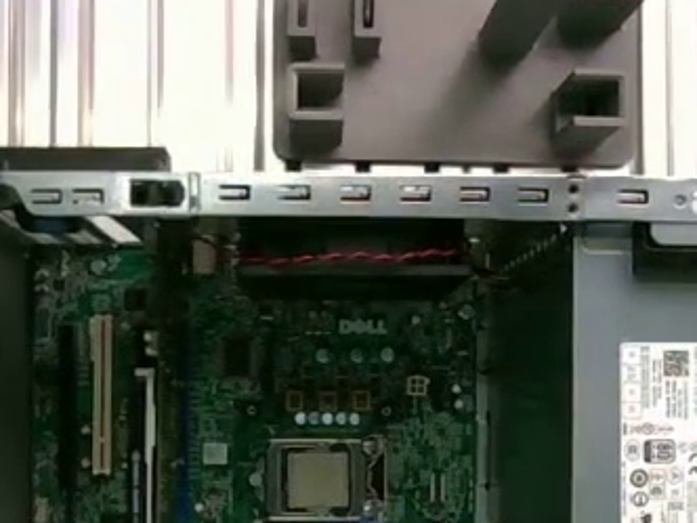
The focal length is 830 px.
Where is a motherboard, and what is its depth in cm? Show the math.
Pixel: (223, 419)
Edges: (34, 464), (477, 464)
Apparent size = 477 - 34 = 443 px
True size: about 24.3 cm
Distance = focal length * true size / apparent size = 830 * 24.3 / 443 = 45.5 cm
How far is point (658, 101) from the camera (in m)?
0.48
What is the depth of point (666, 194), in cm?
30.7
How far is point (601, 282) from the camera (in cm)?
32.0
